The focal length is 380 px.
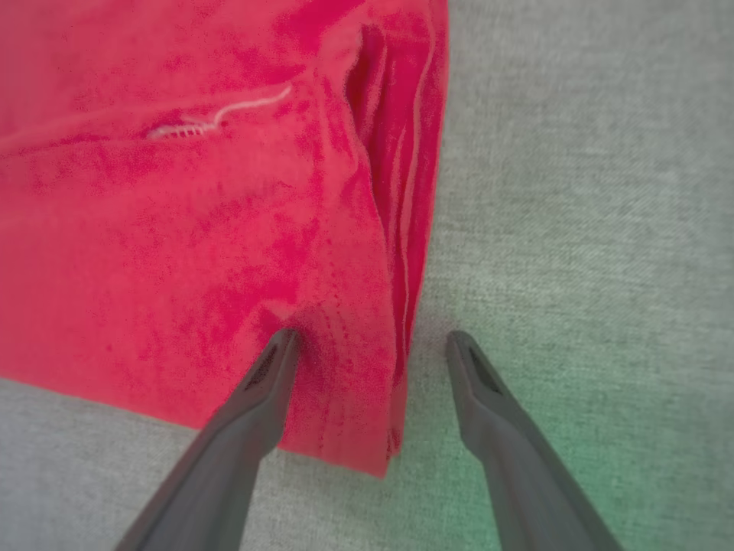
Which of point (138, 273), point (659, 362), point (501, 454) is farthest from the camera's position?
point (138, 273)

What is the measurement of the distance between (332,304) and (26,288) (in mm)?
114

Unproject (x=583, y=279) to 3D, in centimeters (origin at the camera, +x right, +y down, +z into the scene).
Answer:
(5.7, 0.1, 9.9)

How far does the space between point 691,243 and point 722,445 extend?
0.166 ft

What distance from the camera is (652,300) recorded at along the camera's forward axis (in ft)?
0.313

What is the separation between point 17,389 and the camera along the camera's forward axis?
0.436 feet

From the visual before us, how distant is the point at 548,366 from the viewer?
3.88 inches

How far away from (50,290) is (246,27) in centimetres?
11.1

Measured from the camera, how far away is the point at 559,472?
0.063 meters

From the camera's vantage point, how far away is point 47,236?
0.129m

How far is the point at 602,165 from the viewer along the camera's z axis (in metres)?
0.100

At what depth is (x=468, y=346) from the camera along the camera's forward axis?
9.3 centimetres

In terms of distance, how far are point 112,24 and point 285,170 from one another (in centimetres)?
9.1

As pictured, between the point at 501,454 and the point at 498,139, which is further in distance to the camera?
the point at 498,139

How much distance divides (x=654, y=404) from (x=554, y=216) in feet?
0.175

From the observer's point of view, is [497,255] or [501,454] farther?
[497,255]

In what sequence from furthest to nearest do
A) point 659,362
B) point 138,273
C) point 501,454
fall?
point 138,273 > point 659,362 > point 501,454

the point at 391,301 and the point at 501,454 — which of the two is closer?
the point at 501,454

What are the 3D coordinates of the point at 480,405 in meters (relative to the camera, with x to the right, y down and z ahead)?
(0.023, 0.027, 0.077)

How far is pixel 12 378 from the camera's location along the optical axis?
133 mm

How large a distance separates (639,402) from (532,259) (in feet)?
0.146

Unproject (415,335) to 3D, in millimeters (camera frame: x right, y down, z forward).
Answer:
(13, 17, 105)

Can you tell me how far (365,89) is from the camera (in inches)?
4.10
